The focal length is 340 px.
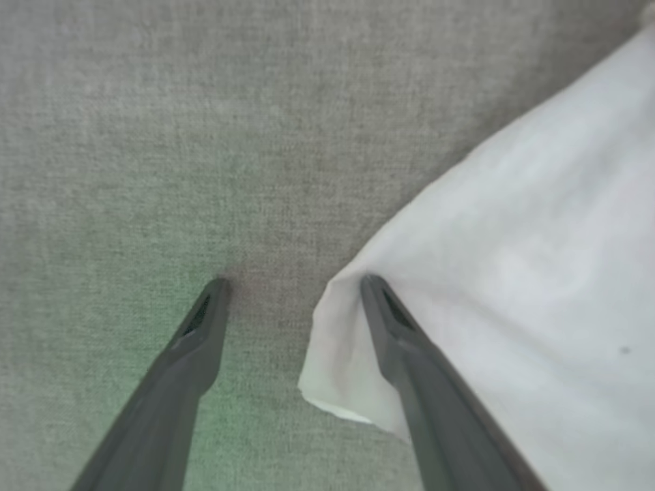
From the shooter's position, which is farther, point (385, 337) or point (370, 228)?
point (370, 228)

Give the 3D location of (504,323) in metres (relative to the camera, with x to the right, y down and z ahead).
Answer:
(0.054, 0.024, 0.107)

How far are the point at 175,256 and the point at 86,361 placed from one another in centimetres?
5.0

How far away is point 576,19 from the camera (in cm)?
10.4

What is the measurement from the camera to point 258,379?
0.12 meters

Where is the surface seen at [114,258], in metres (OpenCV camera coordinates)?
(-0.070, 0.004, 0.105)

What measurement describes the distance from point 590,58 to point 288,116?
0.10 metres

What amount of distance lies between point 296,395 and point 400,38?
122mm

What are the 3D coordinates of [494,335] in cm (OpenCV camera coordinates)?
(5.1, 2.8, 10.8)

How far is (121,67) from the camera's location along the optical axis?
9.4cm

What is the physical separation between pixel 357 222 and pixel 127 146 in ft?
0.25

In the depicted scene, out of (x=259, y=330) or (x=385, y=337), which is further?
(x=259, y=330)

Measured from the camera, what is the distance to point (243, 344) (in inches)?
4.51

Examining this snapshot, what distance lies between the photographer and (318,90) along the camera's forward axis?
101 mm

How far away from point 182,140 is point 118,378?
0.09 meters

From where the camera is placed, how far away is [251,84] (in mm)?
100

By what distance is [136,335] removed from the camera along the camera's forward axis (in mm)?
109

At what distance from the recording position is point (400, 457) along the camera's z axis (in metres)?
0.13

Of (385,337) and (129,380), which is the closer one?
(385,337)

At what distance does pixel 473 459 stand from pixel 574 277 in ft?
0.22

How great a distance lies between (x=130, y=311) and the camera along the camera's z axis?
108 millimetres
